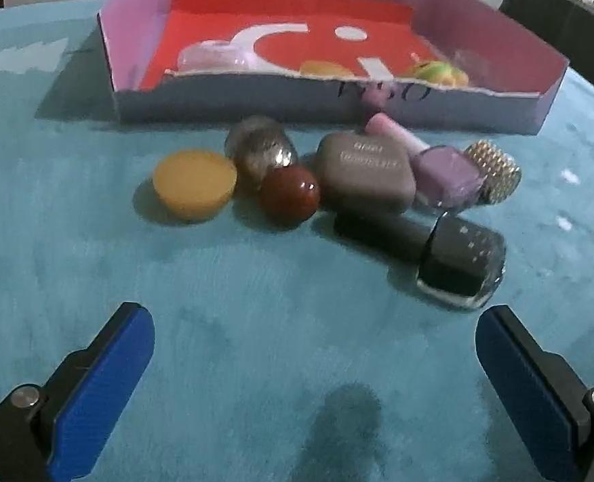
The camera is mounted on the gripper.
camera range to pixel [265, 288]	16 centimeters
pixel [348, 457] camera depth	12 centimeters
depth of pixel [305, 399]	13 centimeters
farther from lens, pixel [434, 138] or pixel [432, 293]	pixel [434, 138]
pixel [318, 325] camera depth	16 centimeters
camera-to-pixel [139, 244] distance	17 centimeters
